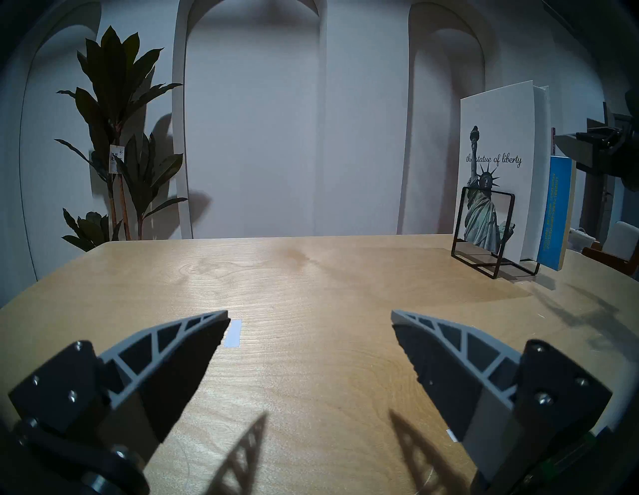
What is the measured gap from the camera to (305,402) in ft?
0.54

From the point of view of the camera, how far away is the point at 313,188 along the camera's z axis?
1.55 metres

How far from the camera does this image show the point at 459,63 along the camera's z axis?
1487mm

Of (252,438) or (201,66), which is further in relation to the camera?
(201,66)

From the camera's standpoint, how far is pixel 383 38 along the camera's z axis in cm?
120.1

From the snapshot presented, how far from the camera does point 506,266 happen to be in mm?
426

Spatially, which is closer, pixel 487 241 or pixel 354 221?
pixel 487 241

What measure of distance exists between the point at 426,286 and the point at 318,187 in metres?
1.20

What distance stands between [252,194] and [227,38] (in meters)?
0.92

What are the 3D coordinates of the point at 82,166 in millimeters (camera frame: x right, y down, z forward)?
(-1401, -477, 1212)

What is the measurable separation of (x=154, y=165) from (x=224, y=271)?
112.9cm

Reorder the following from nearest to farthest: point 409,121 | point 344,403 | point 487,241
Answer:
point 344,403 → point 487,241 → point 409,121

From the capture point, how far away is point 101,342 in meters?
0.20

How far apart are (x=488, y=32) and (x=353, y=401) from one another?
235.8 centimetres

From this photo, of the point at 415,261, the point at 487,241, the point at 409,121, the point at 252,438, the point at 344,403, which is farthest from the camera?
the point at 409,121

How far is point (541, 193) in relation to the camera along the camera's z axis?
0.995ft

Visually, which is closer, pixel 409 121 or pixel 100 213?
pixel 100 213

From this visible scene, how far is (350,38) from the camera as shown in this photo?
3.862ft

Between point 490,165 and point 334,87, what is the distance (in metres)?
1.16

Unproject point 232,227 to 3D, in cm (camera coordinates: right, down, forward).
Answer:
(-52.2, -11.6, 153.0)

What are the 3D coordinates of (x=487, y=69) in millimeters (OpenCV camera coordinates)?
(1300, -1314, 1487)

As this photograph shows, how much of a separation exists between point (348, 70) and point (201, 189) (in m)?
1.09

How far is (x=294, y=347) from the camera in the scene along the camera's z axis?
222 mm
